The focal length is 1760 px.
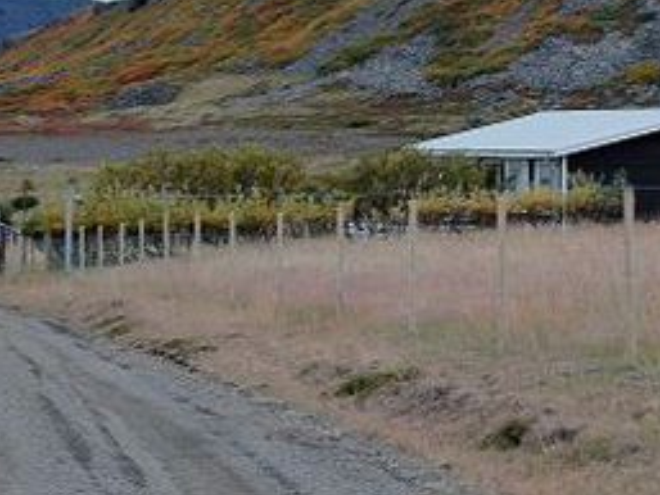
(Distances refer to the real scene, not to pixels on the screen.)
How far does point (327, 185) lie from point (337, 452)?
1751 inches

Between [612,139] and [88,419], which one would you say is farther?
[612,139]

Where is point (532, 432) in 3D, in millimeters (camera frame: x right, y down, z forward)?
(1648, 1505, 14626)

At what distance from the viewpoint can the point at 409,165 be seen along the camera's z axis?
57.6 metres

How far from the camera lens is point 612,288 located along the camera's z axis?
69.3 ft

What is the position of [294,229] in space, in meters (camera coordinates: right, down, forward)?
(-0.94, -0.47, 45.67)

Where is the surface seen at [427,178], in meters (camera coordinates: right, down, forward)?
(3.10, -2.23, 56.61)

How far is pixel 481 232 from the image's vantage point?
41.8 metres

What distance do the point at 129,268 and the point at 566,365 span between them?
25.1 meters

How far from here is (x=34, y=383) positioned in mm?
21042

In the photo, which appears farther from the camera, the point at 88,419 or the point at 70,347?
the point at 70,347

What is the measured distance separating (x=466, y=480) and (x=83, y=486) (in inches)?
114

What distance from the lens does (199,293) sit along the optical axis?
30785 mm

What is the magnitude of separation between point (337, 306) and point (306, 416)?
22.6 ft

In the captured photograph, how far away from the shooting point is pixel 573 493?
40.9ft

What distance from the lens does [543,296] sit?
21.2m

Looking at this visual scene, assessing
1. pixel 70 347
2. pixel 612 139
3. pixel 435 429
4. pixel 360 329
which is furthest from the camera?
pixel 612 139

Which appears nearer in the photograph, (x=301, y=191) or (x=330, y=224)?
(x=330, y=224)

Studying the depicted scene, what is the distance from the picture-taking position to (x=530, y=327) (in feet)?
63.5

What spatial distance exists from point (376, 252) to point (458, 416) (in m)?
18.1

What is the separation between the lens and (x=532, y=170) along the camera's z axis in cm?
5463

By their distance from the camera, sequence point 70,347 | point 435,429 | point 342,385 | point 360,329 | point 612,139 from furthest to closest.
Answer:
point 612,139 > point 70,347 > point 360,329 > point 342,385 > point 435,429

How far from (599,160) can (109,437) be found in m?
37.9
